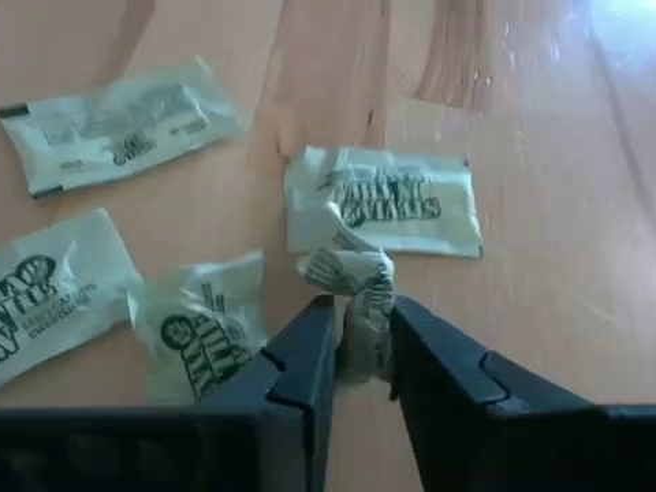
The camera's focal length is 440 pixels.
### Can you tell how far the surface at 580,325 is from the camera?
5.2 in.

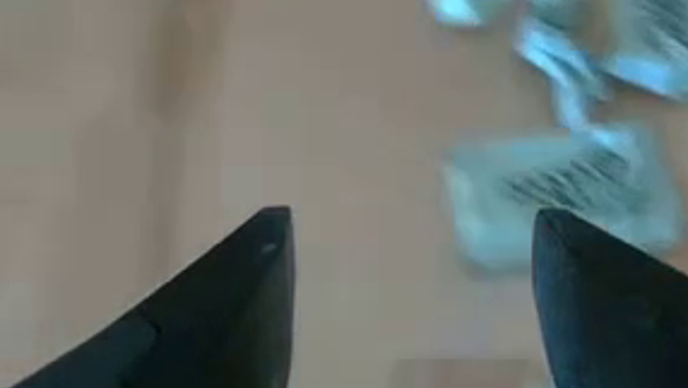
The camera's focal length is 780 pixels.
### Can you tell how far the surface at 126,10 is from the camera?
9.0 in.

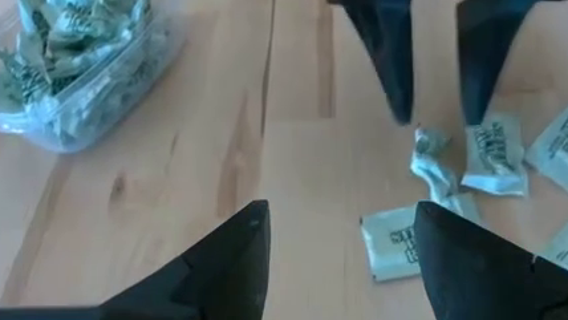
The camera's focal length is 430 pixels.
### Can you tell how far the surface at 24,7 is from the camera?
10.6 in.

